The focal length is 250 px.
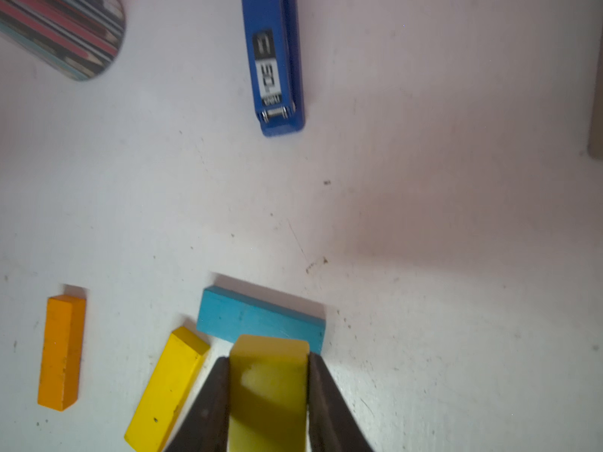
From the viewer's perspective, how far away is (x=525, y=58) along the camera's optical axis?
0.177 metres

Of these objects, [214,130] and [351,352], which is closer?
[351,352]

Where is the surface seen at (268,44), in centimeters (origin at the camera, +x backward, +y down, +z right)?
(-15.6, -10.5, -2.1)

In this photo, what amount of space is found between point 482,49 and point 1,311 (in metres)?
0.463

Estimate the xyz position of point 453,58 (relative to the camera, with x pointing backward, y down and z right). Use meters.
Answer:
(-0.182, -0.105, 0.102)

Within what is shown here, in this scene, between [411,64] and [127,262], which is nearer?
[411,64]

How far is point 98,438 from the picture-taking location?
0.668 feet

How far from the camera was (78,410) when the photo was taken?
20.8cm

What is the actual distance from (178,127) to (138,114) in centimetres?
4.3

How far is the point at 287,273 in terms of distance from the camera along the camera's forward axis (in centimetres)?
18.7

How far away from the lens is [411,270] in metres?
0.177

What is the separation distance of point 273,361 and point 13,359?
31.6 centimetres

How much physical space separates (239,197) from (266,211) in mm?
25

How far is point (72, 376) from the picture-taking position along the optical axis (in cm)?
20.1

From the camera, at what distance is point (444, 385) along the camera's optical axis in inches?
6.76

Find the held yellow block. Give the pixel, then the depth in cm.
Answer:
(267, 391), 8.1 cm

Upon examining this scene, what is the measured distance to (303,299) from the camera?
0.184 meters
